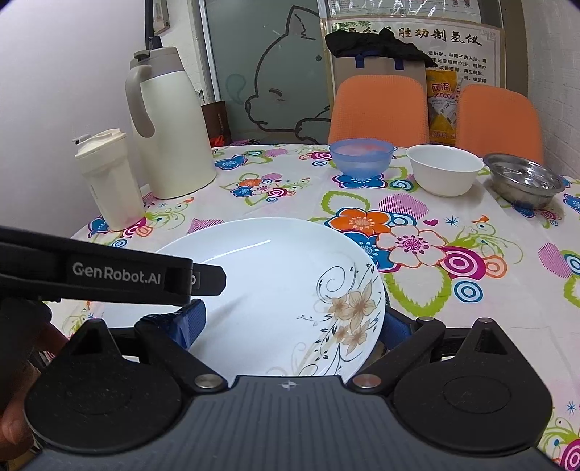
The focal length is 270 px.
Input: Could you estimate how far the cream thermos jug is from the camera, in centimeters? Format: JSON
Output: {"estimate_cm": 37.8}
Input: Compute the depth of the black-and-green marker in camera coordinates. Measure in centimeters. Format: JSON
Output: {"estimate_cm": null}
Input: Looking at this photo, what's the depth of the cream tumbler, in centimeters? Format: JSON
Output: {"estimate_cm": 32.3}
